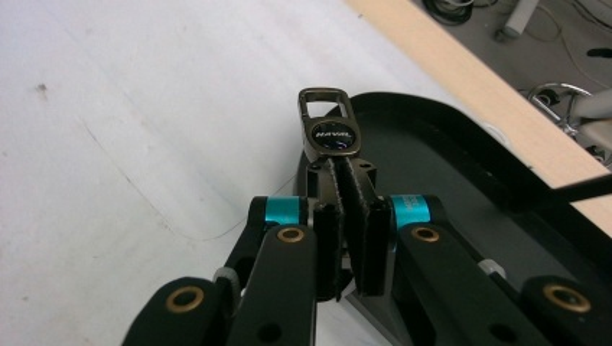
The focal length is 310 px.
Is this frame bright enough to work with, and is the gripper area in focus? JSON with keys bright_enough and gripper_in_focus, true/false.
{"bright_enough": true, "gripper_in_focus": true}
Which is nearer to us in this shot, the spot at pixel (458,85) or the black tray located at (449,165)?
the black tray located at (449,165)
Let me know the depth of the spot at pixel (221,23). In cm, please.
26.0 centimetres
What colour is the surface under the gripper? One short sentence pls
The surface is white.
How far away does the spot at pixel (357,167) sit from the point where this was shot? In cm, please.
9.9 centimetres
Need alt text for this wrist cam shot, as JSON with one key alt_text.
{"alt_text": "Robot gripper holding a small metal clip with a dark oval badge, beside a black tray"}
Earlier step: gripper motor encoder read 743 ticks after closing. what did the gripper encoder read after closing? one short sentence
The gripper encoder read 743 ticks after closing.
